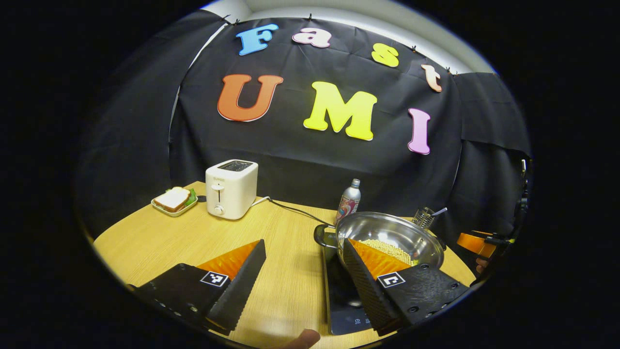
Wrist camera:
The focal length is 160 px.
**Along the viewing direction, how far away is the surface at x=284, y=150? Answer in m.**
0.687 m

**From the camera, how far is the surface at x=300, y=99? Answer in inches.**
24.8 in

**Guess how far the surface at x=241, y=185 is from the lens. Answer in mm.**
408 mm

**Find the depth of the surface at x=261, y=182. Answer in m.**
0.708 m

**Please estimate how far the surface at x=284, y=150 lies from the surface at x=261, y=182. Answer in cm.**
20.3 cm

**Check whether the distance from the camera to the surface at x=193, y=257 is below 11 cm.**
No

